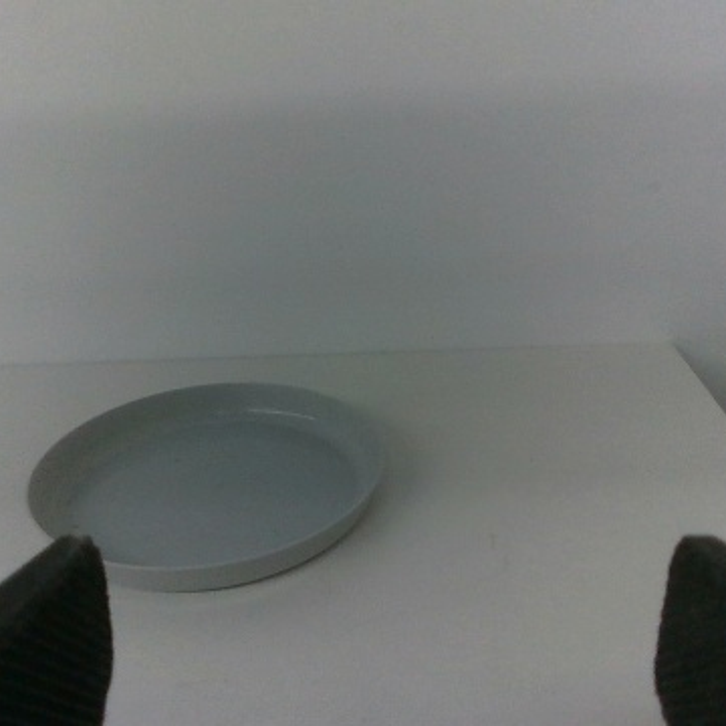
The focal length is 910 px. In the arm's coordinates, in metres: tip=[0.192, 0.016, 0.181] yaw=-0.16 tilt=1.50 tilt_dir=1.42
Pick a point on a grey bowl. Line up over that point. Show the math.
Grey bowl: at (208, 485)
Going straight down, the gripper lands: below the image
Error right in the image ≈ -0.081 m
Error up in the image ≈ 0.327 m
Image right, in the arm's axes = (cos(yaw), sin(yaw)) = (cos(-0.16), sin(-0.16)) = (0.987, -0.159)
Image up, in the arm's axes = (-sin(yaw), cos(yaw)) = (0.159, 0.987)
Move = error right × image right + error up × image up = -0.081 × (0.987, -0.159) + 0.327 × (0.159, 0.987) = (-0.028, 0.336) m
Target = tip + move = (0.192, 0.016) + (-0.028, 0.336) = (0.164, 0.352) m
Distance to move = √((-0.028)² + 0.336²) = 0.337 m
Lined up before the move (within 0.02 m)? 0.337 ≥ 0.02, so no
